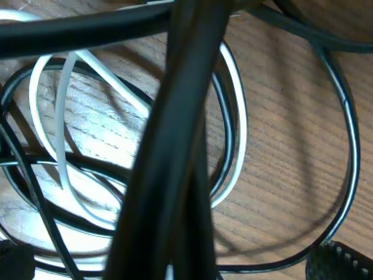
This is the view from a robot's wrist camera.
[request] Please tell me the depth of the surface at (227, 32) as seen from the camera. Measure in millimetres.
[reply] 126 mm.
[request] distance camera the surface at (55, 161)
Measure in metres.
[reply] 0.143 m.
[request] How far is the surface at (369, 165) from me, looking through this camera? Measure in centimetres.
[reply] 15.7 cm.
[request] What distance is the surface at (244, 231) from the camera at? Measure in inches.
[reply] 6.8 in.
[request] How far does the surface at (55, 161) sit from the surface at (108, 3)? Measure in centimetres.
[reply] 7.3 cm.
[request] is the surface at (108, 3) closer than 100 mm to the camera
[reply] No.
